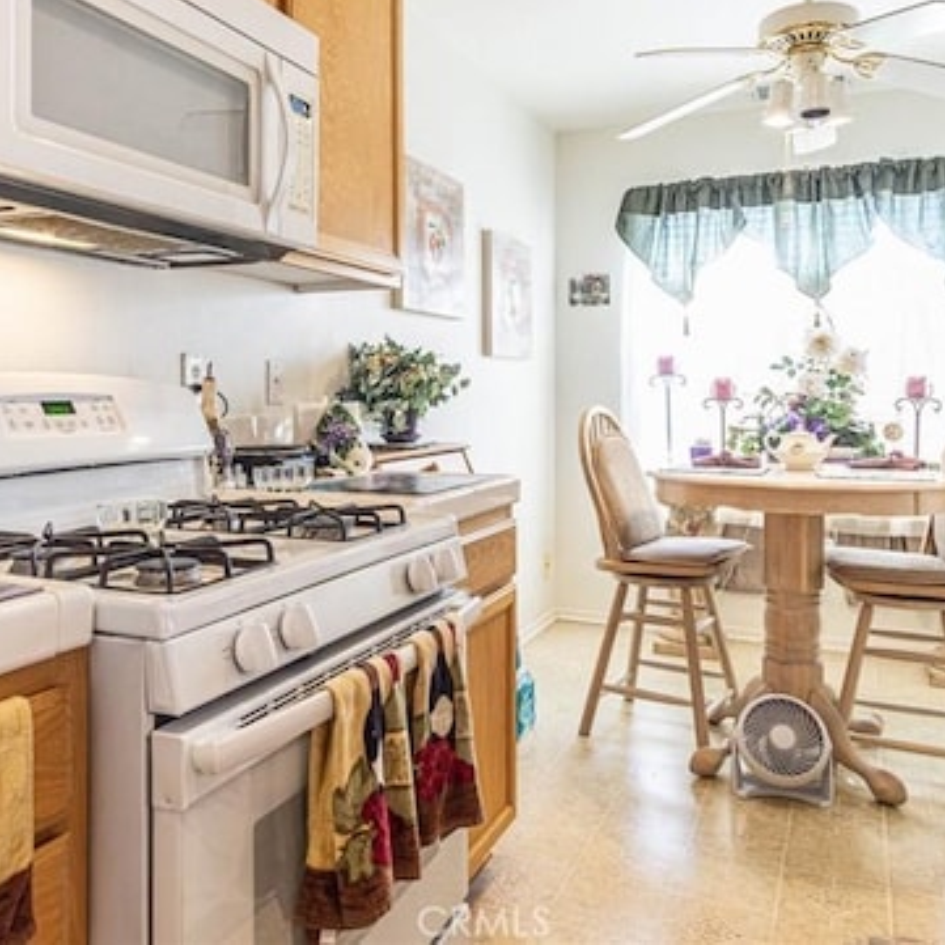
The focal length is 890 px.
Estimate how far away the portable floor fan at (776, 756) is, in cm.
249.4
